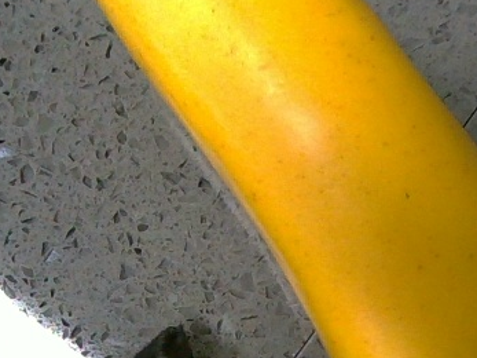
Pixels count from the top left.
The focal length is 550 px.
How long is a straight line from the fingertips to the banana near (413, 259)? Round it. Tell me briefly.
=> The banana near (413, 259) sits 3 centimetres from the gripper's fingertips.
